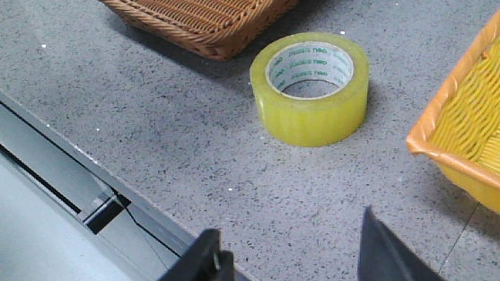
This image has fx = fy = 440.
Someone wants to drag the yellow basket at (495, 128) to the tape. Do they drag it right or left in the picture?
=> left
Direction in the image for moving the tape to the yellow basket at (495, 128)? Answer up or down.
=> down
